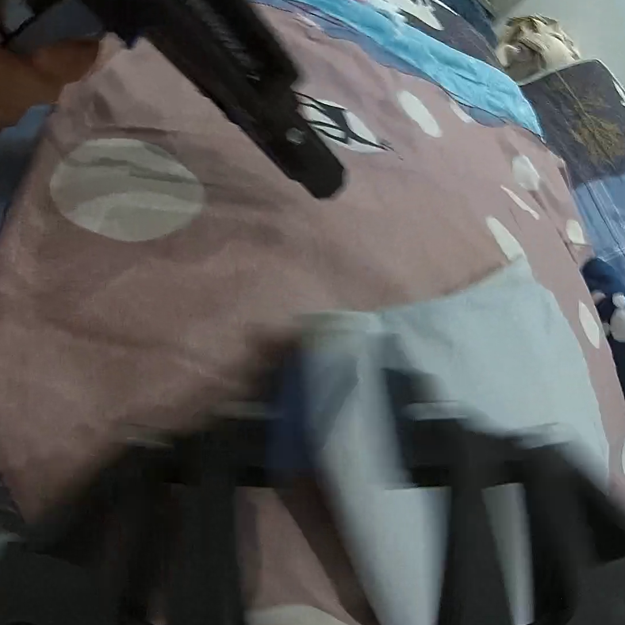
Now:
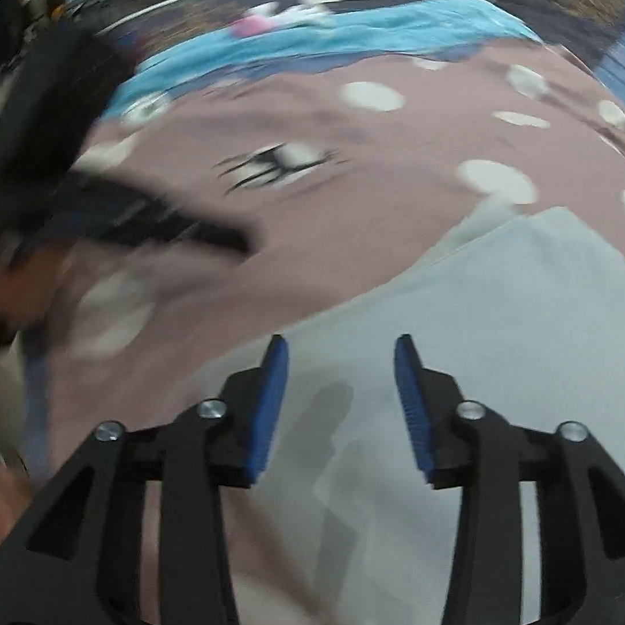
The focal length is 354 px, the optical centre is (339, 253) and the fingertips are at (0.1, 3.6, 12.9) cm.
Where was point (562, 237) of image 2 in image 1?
[554, 314]
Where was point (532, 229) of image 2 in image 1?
[543, 297]
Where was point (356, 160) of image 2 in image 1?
[407, 162]
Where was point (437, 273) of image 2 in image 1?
[495, 301]
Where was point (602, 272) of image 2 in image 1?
[569, 355]
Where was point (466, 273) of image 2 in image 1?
[511, 311]
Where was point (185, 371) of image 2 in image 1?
[230, 310]
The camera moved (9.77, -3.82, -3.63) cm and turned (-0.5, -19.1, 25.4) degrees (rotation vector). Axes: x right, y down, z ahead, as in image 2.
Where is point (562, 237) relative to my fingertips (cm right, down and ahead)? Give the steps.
Same point in image 1: (554, 314)
Lens distortion: too large to triangulate
Depth by eye ≈ 22.2 cm
Right of the camera ≈ 16.3 cm
Down from the camera ≈ -1.2 cm
Offset = (right, down, depth) − fingertips = (16.3, -1.2, 22.2) − (0.1, 3.6, 12.9) = (16.2, -4.8, 9.3) cm
Would the fingertips close on that exact spot? no
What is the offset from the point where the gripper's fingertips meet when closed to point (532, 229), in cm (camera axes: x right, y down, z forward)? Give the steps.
Same point in image 1: (543, 297)
Lens distortion: too large to triangulate
Depth by eye ≈ 21.6 cm
Right of the camera ≈ 13.1 cm
Down from the camera ≈ -1.6 cm
Offset = (right, down, depth) − fingertips = (13.1, -1.6, 21.6) − (0.1, 3.6, 12.9) = (13.0, -5.2, 8.7) cm
Would the fingertips close on that exact spot? no
